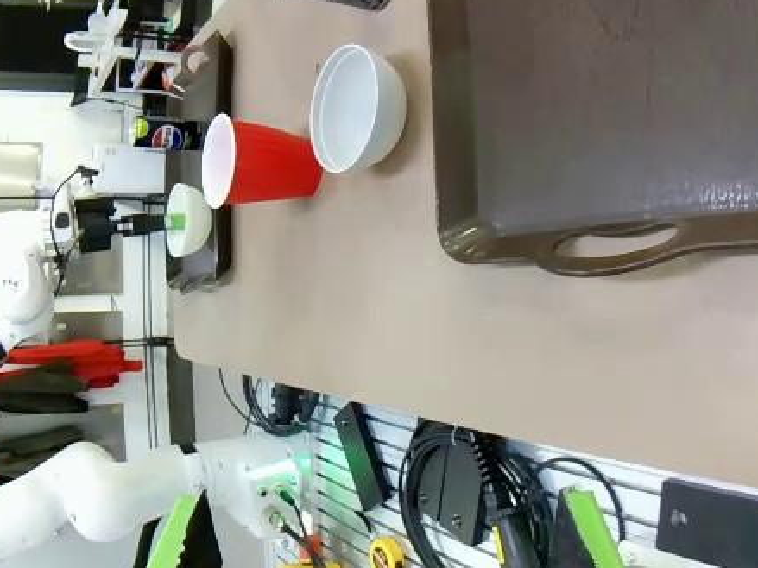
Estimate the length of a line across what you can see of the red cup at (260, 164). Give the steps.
Physical size ≈ 7.6 cm
Edges: (255, 125), (265, 199)
Size in the image = √((265 - 255)² + (199 - 125)²) = 75 px
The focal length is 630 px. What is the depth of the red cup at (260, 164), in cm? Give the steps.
Distance from the camera = focal length · physical size / size in the image = 630 · 7.6 / 75 = 63.8 cm
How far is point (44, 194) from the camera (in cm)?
409.0
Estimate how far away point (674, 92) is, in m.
0.306
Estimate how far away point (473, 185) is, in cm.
44.9
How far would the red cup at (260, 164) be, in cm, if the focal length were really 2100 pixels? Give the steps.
Distance from the camera = focal length · physical size / size in the image = 2100 · 7.6 / 75 = 212.8 cm
